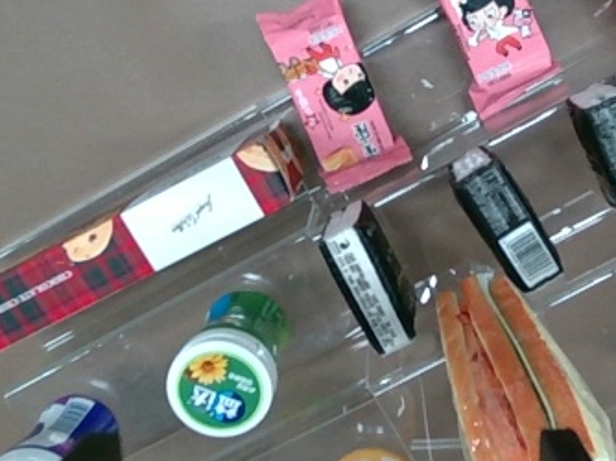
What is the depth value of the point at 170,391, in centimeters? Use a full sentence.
The distance between the lens and the point at 170,391 is 37.9cm.
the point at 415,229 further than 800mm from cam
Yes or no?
no
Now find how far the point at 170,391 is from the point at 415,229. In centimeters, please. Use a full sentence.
The Euclidean distance from the point at 415,229 to the point at 170,391 measures 21.2cm.
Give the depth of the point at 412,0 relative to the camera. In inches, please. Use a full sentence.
The estimated depth of the point at 412,0 from the camera is 18.9in.
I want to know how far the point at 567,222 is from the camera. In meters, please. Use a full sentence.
The z-distance from the camera to the point at 567,222 is 0.497m.
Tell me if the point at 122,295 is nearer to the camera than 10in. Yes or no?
no
